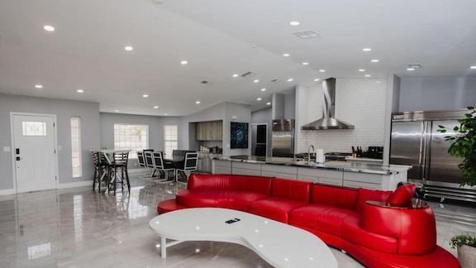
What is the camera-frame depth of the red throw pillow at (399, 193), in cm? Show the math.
Edges: (387, 199), (415, 192)
Physical size parallel to the image plane ≈ 30.0 cm
Size in pixels = √((415 − 387)² + (199 − 192)²) = 29 px
Focal length ≈ 260 px
Distance = focal length × physical size ÷ size in pixels = 260 × 30.0 ÷ 29 = 269.0 cm
